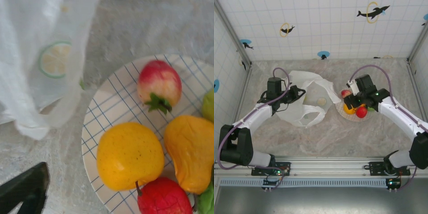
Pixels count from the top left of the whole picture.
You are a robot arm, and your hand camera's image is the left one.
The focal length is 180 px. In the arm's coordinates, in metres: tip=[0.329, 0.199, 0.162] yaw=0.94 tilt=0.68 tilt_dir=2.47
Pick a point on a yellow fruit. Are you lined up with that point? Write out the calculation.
Yellow fruit: pixel (130, 156)
Going straight down, the gripper lands at: (128, 160)
Gap right in the picture ≈ 0.001 m
Gap up in the picture ≈ 0.004 m
Picture right, in the arm's axes = (cos(yaw), sin(yaw)) = (cos(0.94), sin(0.94)) = (0.590, 0.808)
Picture up, in the arm's axes = (-sin(yaw), cos(yaw)) = (-0.808, 0.590)
Move = gap right × picture right + gap up × picture up = 0.001 × (0.590, 0.808) + 0.004 × (-0.808, 0.590) = (-0.003, 0.003) m
Goal = tip + move = (0.329, 0.199) + (-0.003, 0.003) = (0.326, 0.202) m
Distance to move = √((-0.003)² + 0.003²) = 0.004 m
Lined up (within 0.02 m)? 0.004 < 0.02, so yes
